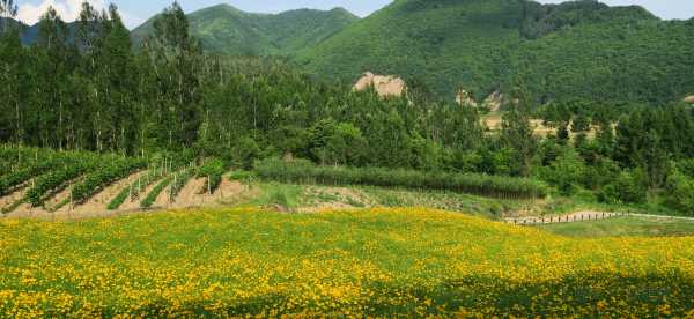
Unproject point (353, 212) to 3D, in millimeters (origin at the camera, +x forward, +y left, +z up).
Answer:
(50656, -593, -4907)

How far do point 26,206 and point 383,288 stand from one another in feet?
193

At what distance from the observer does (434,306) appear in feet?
63.6

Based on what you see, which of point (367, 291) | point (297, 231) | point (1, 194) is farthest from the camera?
point (1, 194)

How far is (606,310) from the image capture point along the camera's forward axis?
1847cm

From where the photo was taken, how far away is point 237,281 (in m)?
24.5

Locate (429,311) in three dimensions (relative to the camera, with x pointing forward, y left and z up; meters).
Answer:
(18.52, -2.82, -5.18)

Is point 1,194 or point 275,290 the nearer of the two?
point 275,290

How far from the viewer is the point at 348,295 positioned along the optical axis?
21172 mm

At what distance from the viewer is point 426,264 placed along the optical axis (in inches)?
1195

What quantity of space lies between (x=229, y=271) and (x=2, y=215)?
48286 mm

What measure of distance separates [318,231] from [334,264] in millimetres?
9360

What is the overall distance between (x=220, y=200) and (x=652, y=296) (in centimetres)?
6300

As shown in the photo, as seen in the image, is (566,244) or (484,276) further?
(566,244)

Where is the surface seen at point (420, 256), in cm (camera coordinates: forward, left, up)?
(3275, -443, -582)

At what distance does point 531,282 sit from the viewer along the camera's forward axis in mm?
24312

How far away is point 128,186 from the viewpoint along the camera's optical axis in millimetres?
77062

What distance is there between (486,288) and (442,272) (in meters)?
5.05

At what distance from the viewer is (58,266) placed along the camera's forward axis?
2602 cm

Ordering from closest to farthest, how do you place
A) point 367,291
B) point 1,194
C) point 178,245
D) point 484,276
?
point 367,291, point 484,276, point 178,245, point 1,194

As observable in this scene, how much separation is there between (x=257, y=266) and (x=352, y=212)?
23526 millimetres

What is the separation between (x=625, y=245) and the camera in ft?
125

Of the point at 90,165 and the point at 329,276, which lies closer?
the point at 329,276
